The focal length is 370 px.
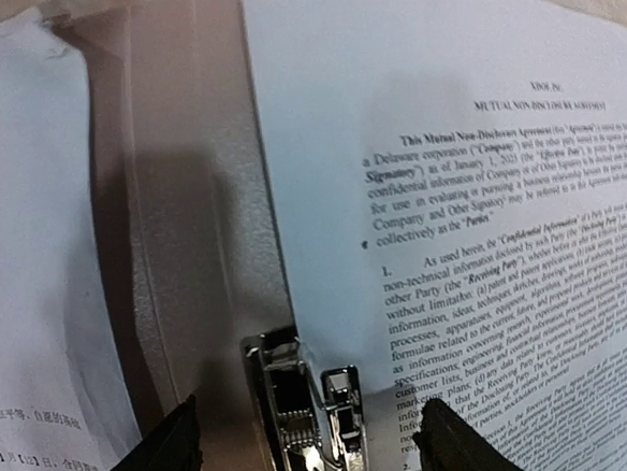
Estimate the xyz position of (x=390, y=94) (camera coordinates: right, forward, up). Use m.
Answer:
(0.024, 0.106, 0.044)

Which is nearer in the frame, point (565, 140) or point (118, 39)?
point (118, 39)

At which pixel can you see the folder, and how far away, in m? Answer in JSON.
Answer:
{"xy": [191, 245], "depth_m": 0.095}

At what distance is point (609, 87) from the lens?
0.437 ft

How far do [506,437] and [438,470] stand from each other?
0.211 feet

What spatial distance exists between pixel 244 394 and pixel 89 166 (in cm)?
7.9

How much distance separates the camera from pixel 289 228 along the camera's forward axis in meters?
0.099

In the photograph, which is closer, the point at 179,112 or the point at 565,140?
the point at 179,112

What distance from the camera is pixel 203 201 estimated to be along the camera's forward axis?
0.095 meters

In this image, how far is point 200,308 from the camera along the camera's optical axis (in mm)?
95

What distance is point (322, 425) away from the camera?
0.099m

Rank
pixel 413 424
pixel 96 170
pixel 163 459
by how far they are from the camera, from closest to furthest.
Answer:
pixel 163 459 < pixel 96 170 < pixel 413 424

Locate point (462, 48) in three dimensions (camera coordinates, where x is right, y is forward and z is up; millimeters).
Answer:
(54, 113, 67)

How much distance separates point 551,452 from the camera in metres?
0.129

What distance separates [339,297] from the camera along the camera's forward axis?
102 millimetres

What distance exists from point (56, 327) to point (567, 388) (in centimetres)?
19.8

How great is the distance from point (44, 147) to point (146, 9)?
53 mm

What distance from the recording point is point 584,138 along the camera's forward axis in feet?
0.414
